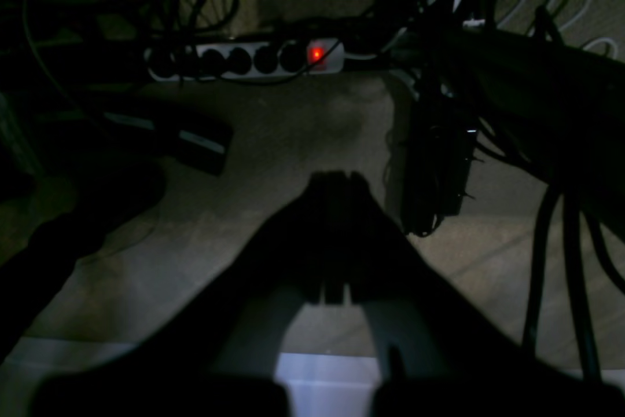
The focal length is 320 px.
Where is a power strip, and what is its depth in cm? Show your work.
Location: (250, 59)
Endpoints: (147, 65), (344, 55)
Span in the image = √((344 − 147)² + (65 − 55)²) = 197 px
Physical span ≈ 29.9 cm
Depth = focal length × physical span / span in the image = 320 × 29.9 / 197 = 48.6 cm
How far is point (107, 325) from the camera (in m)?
0.982
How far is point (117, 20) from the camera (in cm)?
48.0
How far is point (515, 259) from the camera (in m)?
0.737
